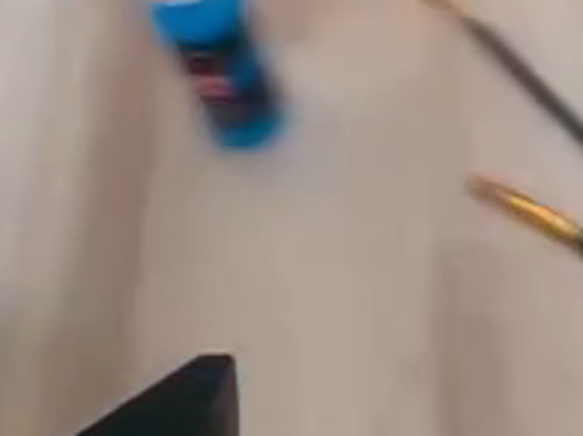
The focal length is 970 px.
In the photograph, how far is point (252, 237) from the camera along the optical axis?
36.4 cm

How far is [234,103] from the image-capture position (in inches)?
14.15

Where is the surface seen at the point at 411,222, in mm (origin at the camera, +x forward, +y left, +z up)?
(351, -44, -2)

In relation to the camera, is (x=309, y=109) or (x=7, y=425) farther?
(x=309, y=109)

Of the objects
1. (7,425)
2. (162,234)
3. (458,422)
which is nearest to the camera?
(458,422)

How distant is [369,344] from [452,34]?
138 mm

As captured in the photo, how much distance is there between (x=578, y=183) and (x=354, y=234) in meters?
0.083

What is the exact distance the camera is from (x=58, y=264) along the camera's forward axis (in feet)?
1.239

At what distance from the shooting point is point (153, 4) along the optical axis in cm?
32.8

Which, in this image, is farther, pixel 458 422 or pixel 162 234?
pixel 162 234

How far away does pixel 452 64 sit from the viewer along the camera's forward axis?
0.384 metres

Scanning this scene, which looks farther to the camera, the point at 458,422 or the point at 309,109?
the point at 309,109

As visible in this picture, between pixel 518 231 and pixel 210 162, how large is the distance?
12.4 cm

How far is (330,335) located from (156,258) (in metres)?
0.077

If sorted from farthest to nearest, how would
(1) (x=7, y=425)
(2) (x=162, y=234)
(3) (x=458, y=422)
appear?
(2) (x=162, y=234), (1) (x=7, y=425), (3) (x=458, y=422)

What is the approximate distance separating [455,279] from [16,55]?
0.230 m

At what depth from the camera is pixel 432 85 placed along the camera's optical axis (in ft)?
1.250

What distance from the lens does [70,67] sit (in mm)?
431

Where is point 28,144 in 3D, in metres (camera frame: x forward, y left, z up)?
(0.414, 0.109, 0.031)

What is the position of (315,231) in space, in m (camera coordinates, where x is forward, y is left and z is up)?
(0.359, -0.009, -0.005)

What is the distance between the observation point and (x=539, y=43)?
37.9 cm

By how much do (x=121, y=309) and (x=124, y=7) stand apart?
152 mm

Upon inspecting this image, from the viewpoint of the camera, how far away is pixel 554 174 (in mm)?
347
